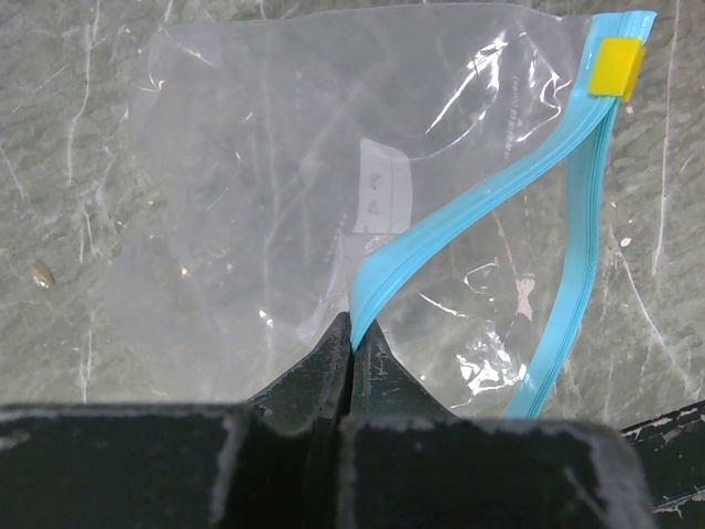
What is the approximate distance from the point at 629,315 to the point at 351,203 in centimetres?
22.0

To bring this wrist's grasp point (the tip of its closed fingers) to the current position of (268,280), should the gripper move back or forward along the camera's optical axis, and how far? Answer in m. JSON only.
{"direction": "forward", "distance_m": 0.194}

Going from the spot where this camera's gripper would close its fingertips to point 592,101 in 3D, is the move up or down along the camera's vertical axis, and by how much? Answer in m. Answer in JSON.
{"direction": "up", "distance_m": 0.065}

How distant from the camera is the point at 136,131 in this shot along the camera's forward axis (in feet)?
1.117

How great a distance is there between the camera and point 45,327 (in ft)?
1.149

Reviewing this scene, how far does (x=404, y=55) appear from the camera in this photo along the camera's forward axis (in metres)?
0.332

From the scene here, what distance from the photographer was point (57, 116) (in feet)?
1.120

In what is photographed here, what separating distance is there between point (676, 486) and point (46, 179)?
51.3cm

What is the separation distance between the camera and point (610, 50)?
12.7cm

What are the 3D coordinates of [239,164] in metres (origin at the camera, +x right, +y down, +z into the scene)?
(-0.079, -0.070, 0.340)

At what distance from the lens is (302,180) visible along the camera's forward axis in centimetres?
33.9

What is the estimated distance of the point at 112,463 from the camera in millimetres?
32

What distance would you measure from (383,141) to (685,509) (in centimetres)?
35.5

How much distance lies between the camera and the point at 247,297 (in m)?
0.345

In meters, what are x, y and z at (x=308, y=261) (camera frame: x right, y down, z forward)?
(-0.030, -0.002, 0.342)

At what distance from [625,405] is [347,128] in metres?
0.288

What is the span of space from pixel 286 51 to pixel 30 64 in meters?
0.178

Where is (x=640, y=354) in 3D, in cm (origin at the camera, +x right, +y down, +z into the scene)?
(21.4, 6.7, 33.8)

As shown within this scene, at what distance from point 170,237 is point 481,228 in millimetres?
222

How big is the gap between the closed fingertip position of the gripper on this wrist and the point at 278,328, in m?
0.206

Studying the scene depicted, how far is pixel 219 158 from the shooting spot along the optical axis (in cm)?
34.0

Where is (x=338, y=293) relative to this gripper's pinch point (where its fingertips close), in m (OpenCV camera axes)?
(-0.012, 0.002, 0.193)
